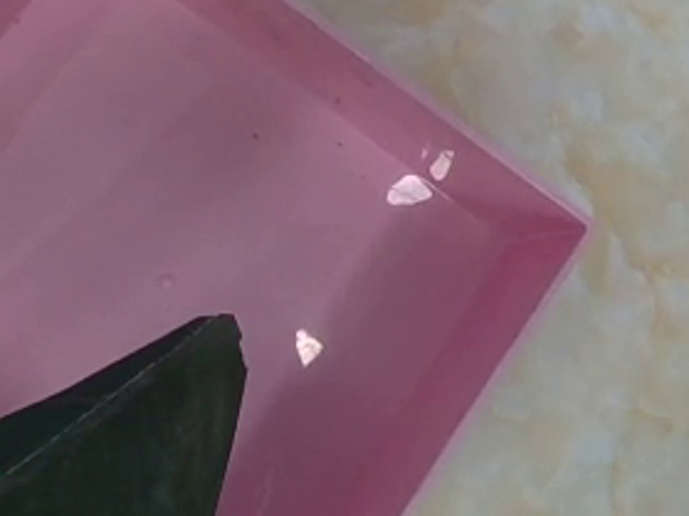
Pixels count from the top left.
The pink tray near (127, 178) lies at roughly 29.7 centimetres from the camera.
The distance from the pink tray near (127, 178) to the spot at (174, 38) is 4.4 centimetres.
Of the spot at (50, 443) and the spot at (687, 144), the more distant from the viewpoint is the spot at (687, 144).
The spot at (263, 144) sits 30.2 centimetres from the camera.
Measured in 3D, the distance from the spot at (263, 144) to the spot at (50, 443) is 20.7 centimetres.
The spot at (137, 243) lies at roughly 29.7 centimetres from the camera.
